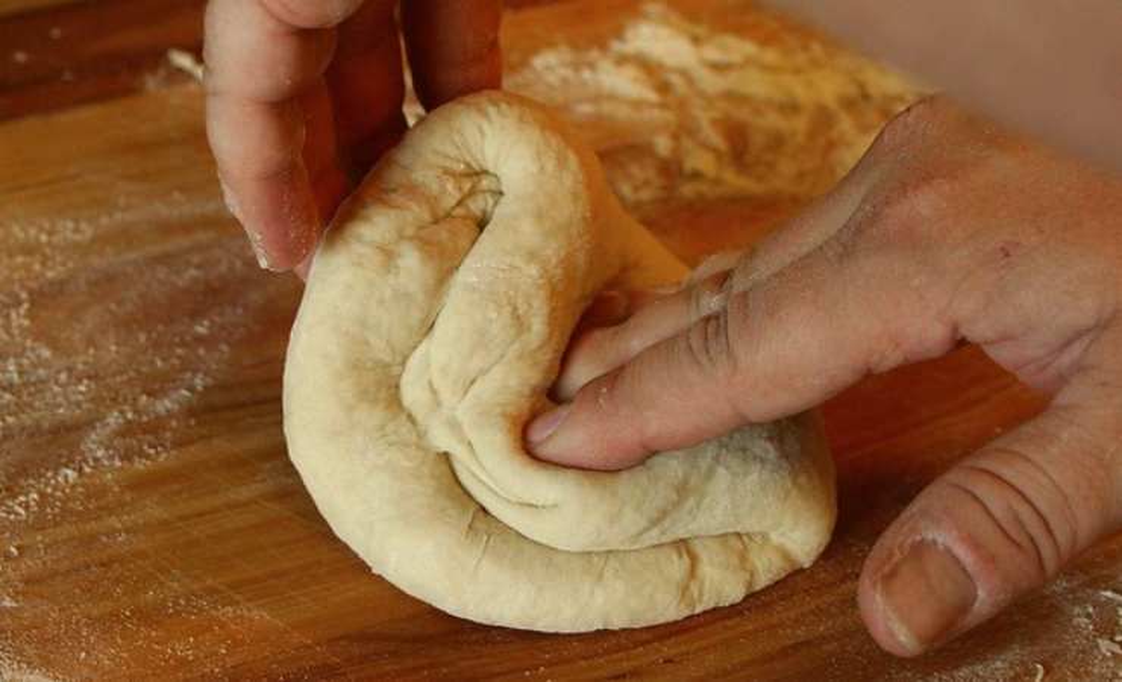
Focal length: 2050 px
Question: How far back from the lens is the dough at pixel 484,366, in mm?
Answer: 434

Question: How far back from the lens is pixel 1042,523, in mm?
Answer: 359

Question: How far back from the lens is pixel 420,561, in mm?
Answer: 426

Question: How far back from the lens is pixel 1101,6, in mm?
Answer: 230

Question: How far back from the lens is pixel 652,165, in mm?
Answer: 580

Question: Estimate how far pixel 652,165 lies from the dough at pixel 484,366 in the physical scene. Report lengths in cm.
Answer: 16.2

